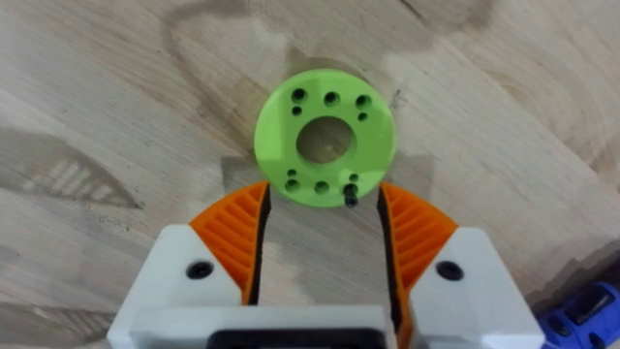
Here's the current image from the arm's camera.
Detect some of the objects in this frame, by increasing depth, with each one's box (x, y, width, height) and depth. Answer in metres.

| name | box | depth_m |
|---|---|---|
| green round disc | [255, 69, 140, 138] | 0.206 |
| black screw | [343, 183, 15, 25] | 0.228 |
| blue plastic tool | [538, 265, 82, 84] | 0.267 |

